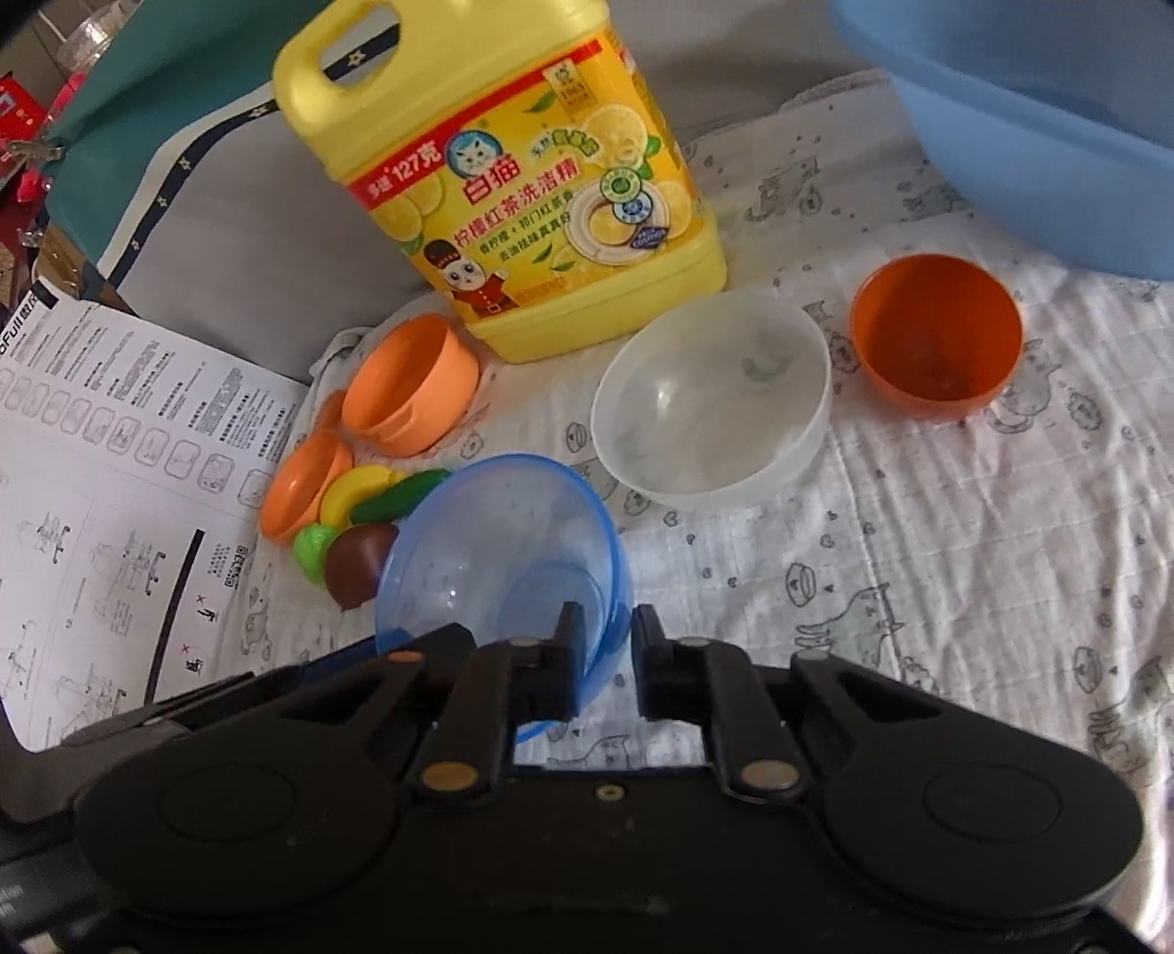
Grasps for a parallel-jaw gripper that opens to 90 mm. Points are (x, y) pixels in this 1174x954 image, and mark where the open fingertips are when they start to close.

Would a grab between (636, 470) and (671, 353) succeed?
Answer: No

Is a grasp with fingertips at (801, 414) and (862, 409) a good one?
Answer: Yes

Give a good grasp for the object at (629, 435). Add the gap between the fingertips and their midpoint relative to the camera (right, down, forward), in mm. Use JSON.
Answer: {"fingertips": [[603, 486], [663, 441]], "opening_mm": 29, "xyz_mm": [10, -8, 213]}

